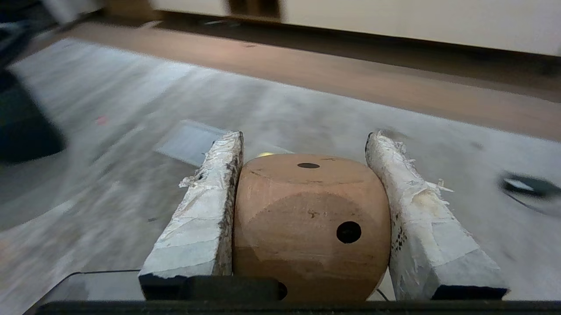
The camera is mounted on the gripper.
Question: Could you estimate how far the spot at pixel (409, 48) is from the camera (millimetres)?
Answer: 1386 mm

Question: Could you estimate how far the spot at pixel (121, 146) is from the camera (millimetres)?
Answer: 1128 mm

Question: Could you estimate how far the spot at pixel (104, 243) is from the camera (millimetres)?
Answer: 844 mm

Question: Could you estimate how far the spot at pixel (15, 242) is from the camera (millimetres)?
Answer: 882 mm

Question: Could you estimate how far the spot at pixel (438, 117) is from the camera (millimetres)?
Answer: 1052 mm

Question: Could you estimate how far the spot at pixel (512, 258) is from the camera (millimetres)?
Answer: 699 mm

